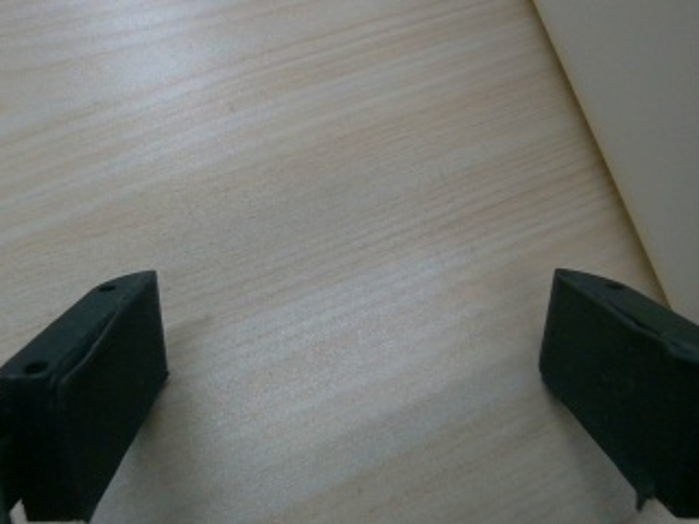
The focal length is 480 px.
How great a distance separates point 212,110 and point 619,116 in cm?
10.6

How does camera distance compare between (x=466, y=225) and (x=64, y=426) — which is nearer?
(x=64, y=426)

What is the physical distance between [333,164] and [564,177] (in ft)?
0.217

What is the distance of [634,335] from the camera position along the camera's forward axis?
75 millimetres

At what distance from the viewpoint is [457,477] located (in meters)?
0.108

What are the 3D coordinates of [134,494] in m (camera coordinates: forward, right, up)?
(0.101, -0.048, -0.052)

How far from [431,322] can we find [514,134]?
0.063m

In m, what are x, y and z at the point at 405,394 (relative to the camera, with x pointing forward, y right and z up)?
(0.114, 0.013, -0.031)

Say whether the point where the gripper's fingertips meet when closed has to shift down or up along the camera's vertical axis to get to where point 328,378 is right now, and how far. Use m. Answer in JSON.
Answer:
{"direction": "down", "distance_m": 0.020}

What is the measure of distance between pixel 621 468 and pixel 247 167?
0.107 m

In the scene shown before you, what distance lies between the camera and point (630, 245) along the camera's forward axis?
0.419ft

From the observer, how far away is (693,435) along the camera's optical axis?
6.7 centimetres

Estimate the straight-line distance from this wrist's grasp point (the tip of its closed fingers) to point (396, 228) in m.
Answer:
0.025

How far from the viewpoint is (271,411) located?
0.110m

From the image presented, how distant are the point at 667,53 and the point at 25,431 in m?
0.129

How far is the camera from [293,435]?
0.356 ft

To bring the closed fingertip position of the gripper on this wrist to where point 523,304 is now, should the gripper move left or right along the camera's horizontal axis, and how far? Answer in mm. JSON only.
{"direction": "right", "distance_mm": 43}

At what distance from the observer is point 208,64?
145mm

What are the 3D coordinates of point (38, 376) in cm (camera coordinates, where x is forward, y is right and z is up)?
(5.7, -4.0, -1.5)

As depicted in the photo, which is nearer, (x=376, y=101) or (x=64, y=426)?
(x=64, y=426)

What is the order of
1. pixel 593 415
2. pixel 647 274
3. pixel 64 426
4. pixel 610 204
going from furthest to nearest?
pixel 610 204, pixel 647 274, pixel 593 415, pixel 64 426

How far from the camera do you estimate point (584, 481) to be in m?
0.111

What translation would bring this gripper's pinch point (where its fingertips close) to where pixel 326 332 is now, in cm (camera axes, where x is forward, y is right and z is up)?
(0.4, -0.7, -1.0)

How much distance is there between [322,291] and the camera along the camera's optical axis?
0.395 ft

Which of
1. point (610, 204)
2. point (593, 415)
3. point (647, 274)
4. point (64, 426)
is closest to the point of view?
point (64, 426)

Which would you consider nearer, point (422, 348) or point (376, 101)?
point (422, 348)
